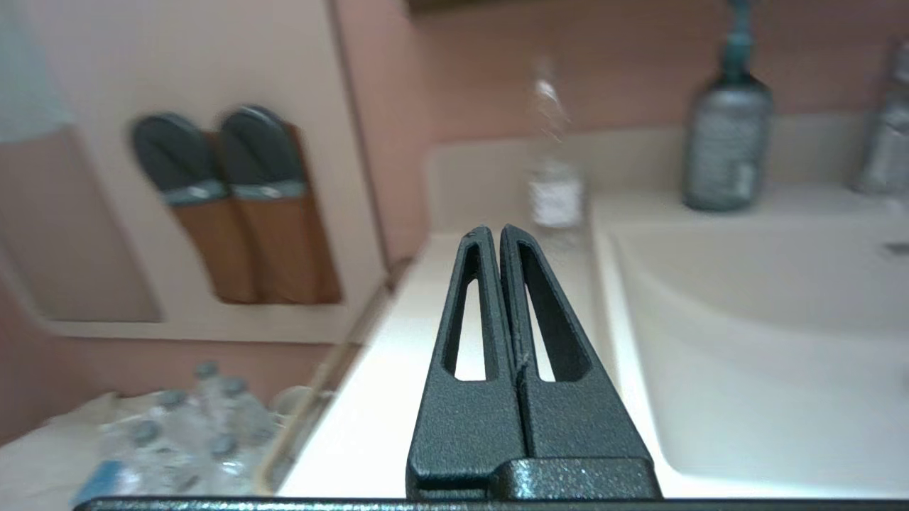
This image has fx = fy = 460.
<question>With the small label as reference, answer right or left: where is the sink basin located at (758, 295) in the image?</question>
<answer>Right</answer>
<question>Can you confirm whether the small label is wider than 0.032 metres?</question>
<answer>Yes</answer>
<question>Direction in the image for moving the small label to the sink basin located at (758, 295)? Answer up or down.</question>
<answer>Down</answer>
